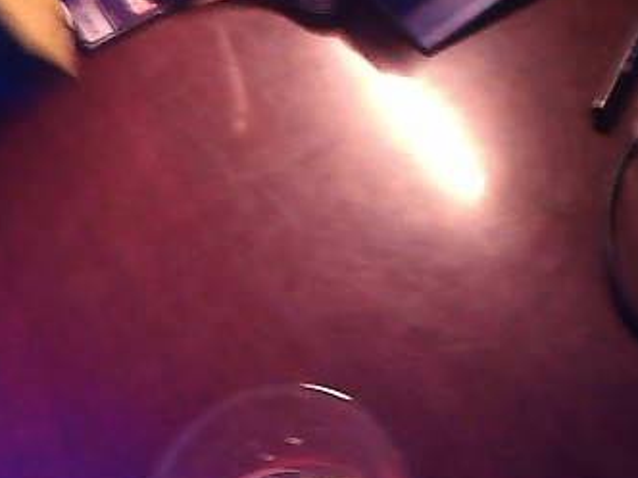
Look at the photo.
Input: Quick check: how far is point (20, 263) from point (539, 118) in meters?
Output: Around 0.255m.
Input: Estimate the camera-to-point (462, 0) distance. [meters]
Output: Around 0.459m.
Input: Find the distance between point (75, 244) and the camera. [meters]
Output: Around 0.416m.
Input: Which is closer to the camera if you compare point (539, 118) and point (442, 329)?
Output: Point (442, 329).
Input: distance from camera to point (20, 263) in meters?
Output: Around 0.415m.
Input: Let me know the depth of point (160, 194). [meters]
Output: Around 0.426m.
